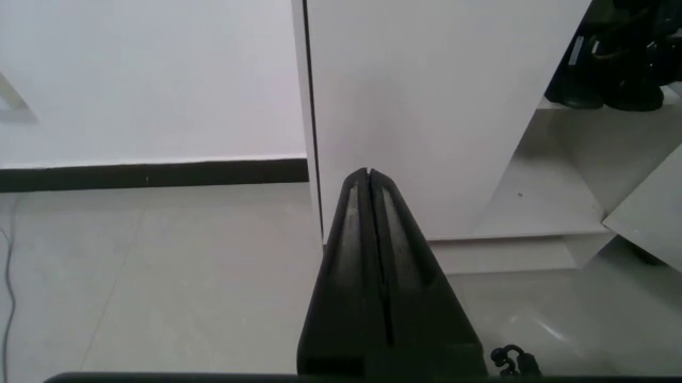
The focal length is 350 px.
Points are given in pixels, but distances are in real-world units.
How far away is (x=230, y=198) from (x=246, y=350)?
0.25 m

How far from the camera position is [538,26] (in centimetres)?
22.8

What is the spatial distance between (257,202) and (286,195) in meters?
0.05

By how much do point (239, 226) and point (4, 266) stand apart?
351mm

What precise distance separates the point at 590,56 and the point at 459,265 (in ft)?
0.98

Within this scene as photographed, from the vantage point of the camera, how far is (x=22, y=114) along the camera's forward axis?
48.8 centimetres

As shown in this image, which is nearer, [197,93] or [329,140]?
[329,140]

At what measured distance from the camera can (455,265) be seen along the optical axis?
49.4cm

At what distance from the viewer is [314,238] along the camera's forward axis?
535 mm

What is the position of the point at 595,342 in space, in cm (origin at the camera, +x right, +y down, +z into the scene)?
(33.4, 19.2, 44.6)

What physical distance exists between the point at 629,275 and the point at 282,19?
1.973 feet

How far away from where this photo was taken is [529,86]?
26.2cm

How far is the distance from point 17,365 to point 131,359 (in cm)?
14.5

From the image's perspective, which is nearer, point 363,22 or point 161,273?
point 363,22

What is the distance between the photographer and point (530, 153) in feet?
1.63

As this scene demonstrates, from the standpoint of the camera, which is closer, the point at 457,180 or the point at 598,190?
the point at 457,180

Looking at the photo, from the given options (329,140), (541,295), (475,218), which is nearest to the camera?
(329,140)

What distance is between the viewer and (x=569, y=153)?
490mm

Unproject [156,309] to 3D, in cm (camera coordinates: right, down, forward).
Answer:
(-25.3, 15.7, 47.4)

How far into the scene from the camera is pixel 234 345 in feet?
1.46

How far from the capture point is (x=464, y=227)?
39.3cm

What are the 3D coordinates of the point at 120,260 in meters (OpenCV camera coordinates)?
(-0.329, 0.097, 0.517)

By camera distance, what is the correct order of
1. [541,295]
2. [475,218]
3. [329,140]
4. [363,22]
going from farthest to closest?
[541,295], [475,218], [329,140], [363,22]
